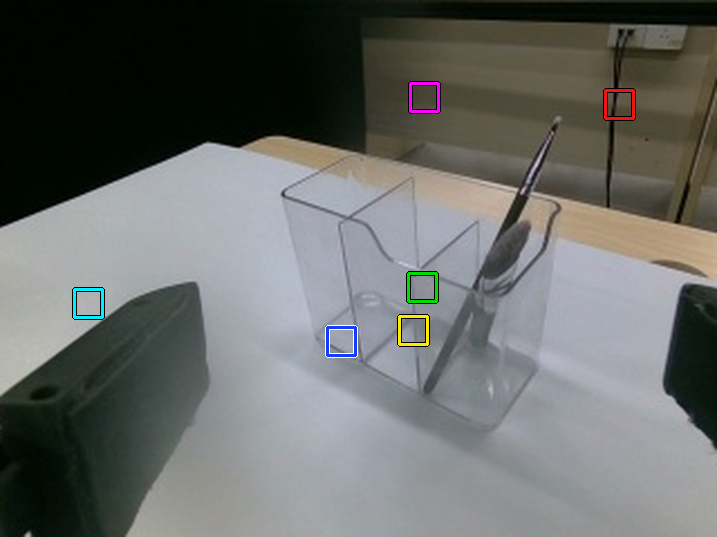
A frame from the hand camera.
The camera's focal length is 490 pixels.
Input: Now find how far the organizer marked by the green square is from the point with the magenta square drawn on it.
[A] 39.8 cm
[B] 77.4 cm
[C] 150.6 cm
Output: C
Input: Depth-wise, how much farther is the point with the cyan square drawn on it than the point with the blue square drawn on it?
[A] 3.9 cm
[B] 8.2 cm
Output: B
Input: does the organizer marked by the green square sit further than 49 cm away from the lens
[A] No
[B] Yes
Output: A
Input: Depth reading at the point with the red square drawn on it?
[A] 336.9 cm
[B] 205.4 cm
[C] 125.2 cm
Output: C
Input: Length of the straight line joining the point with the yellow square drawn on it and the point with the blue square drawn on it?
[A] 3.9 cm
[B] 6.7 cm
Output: B
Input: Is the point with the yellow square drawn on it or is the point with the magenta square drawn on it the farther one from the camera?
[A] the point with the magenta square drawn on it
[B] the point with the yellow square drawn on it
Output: A
